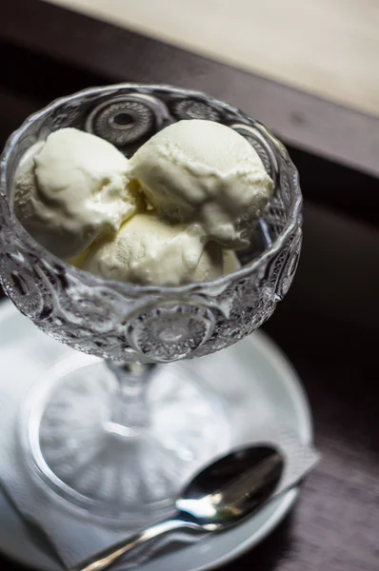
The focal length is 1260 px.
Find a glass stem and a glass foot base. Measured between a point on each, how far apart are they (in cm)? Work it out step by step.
Glass stem: pixel (129, 398), depth ≈ 50.2 cm
Glass foot base: pixel (119, 449), depth ≈ 49.9 cm
Difference in the image plane ≈ 2.1 cm
Depth difference = 50.2 - 49.9 = 0.3 cm
Total distance = sqrt(difference in the image plane^2 + depth difference^2) = sqrt(2.1^2 + 0.3^2) = 2.1 cm
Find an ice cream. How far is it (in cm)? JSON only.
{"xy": [145, 202], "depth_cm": 43.2}
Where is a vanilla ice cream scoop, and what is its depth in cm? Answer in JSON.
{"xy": [154, 253], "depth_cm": 41.2}
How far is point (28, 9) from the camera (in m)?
0.538
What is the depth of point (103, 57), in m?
0.523
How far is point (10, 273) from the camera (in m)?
0.419
